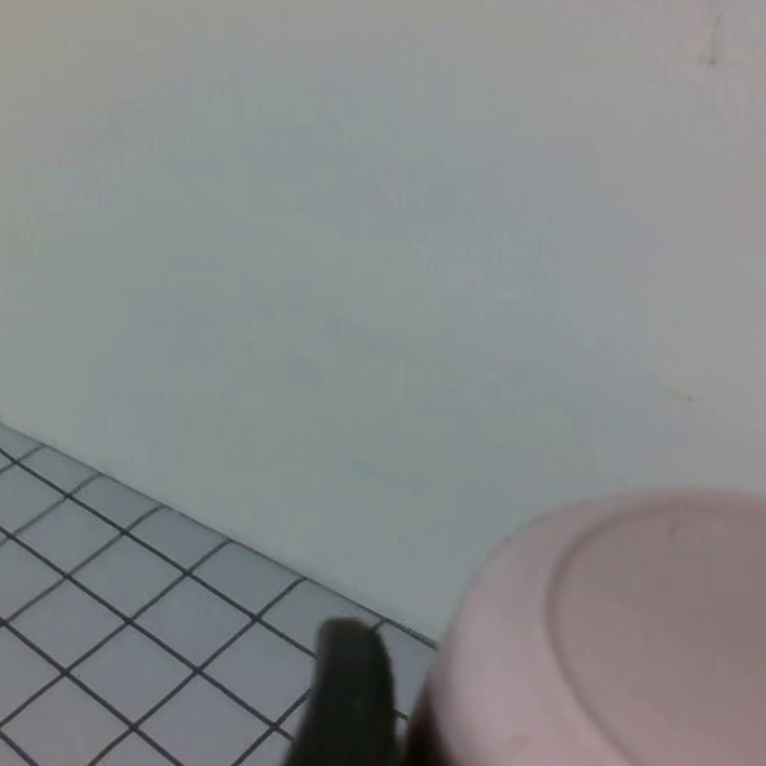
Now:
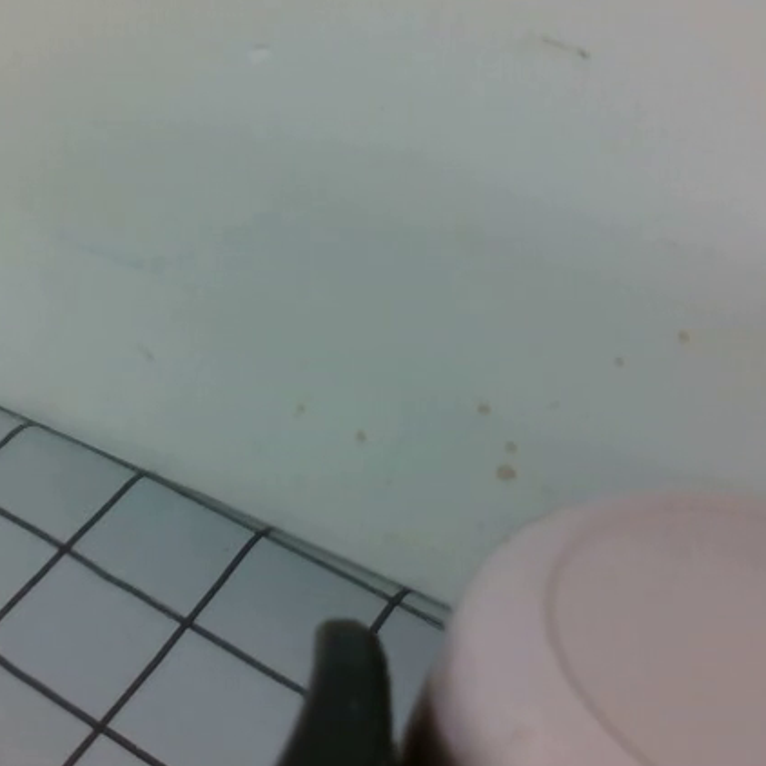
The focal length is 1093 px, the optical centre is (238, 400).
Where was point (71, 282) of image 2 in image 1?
[348, 484]
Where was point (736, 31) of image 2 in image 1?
[753, 399]
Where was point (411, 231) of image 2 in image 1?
[575, 478]
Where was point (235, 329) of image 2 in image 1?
[458, 524]
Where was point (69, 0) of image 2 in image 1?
[374, 335]
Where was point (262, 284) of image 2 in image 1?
[478, 498]
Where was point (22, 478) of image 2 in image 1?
[298, 611]
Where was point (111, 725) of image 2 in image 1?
out of view
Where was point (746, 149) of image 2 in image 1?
out of view
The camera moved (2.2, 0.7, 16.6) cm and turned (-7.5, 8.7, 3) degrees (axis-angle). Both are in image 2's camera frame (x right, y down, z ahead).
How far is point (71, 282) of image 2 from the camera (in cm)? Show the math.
Match in image 1: (348, 484)
Lens distortion: small
Without the rotation = (348, 484) rotated by (7.5, -8.7, -3) degrees = (182, 339)
Parallax in x = 182 − 71 = 111 px
Pixels from centre = 182 − 238 = -56 px
Depth = (focal length × move right − pixels from centre × move ahead) / parallax = (1093 × 2.2 − (-56) × 16.6) / 111 = (2404.6 − (-929.6)) / 111 = 3334.2 / 111 = 30.0 cm
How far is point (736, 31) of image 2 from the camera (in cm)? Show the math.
Match in image 1: (753, 399)
Lens distortion: small
Without the rotation = (753, 399) rotated by (7.5, -8.7, -3) degrees = (562, 237)
Parallax in y = 237 − 31 = 206 px
Pixels from centre = 237 − 400 = -163 px
Depth = (focal length × move down − pixels from centre × move ahead) / parallax = (1093 × 0.7 − (-163) × 16.6) / 206 = (765.1 − (-2705.8)) / 206 = 3470.9 / 206 = 16.8 cm
